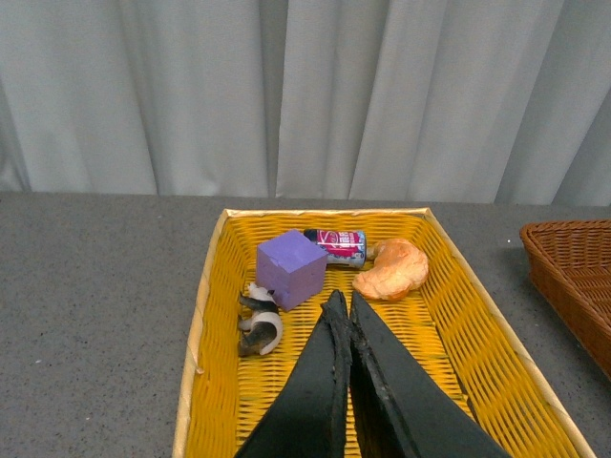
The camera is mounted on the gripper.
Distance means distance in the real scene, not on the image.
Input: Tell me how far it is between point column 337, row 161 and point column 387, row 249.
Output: 21.2 cm.
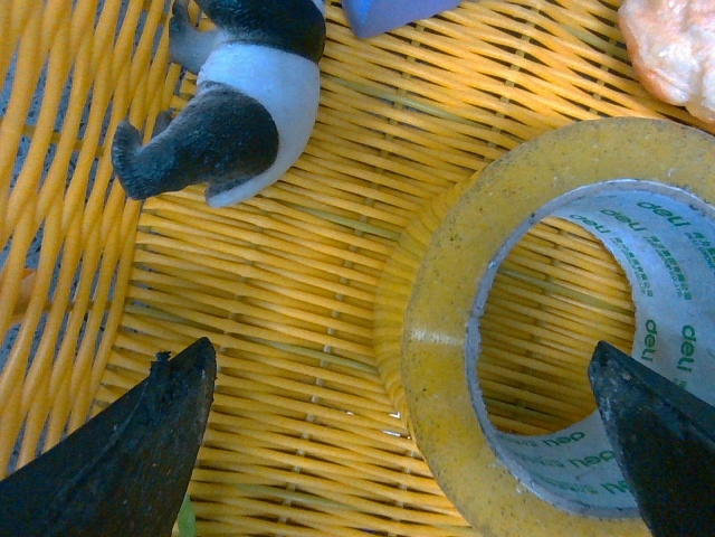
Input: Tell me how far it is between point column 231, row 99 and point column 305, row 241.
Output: 5.1 cm.
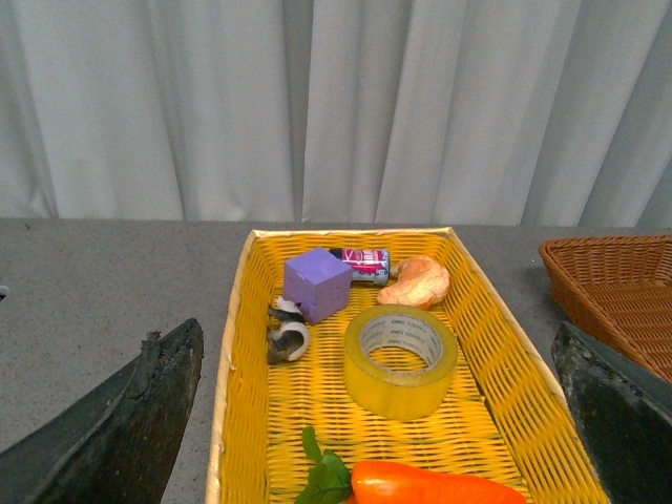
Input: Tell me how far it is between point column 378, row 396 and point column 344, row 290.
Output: 15.3 cm.
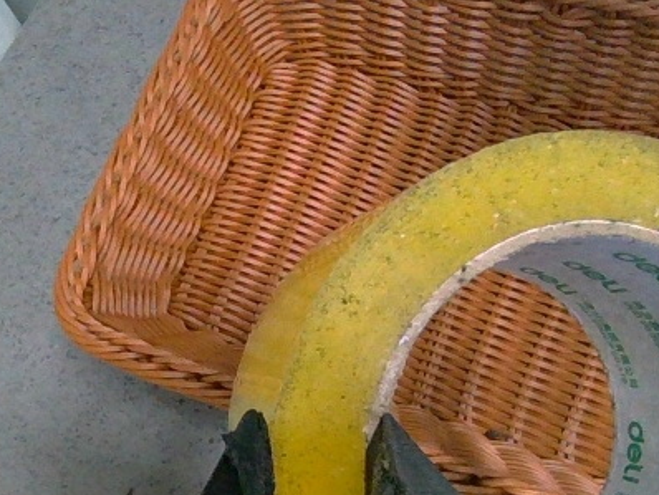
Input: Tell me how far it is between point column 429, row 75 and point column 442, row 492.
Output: 31.7 cm.
